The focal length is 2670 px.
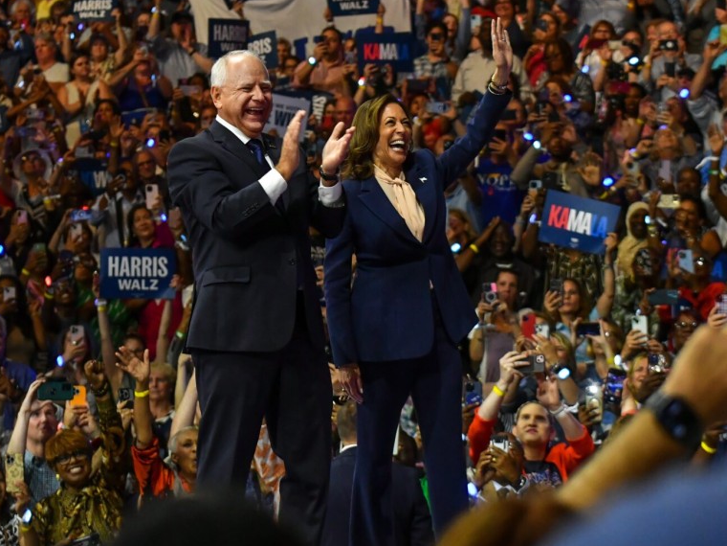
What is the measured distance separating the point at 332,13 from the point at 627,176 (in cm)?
539

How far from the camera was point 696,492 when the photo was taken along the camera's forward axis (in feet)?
4.63

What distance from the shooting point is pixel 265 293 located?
6911 millimetres

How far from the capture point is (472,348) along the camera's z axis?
14565 mm

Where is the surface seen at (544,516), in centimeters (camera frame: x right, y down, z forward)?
(11, 15, 165)

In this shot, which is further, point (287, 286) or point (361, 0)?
point (361, 0)

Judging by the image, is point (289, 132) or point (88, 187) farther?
point (88, 187)

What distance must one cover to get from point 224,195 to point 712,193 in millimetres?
8150

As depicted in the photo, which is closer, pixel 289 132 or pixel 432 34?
pixel 289 132

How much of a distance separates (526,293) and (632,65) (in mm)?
2605

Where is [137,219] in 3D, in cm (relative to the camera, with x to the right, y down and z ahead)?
(-147, -34, 1735)

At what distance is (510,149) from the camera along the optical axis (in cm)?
1683

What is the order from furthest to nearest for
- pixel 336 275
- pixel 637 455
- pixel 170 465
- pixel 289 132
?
pixel 170 465
pixel 336 275
pixel 289 132
pixel 637 455

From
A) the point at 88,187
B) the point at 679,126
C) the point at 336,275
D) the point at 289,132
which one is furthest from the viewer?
the point at 88,187

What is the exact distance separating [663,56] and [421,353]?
9845 mm

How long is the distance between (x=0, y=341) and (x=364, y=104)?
25.7 feet

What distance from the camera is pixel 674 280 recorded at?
14103mm

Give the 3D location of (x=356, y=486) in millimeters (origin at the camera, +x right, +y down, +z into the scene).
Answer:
(-21, 625, 7855)

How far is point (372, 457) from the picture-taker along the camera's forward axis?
7750mm

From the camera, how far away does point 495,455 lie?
35.4ft

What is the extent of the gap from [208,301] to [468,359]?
26.1ft

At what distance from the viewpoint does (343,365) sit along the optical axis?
7.79 meters

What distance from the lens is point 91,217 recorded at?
713 inches
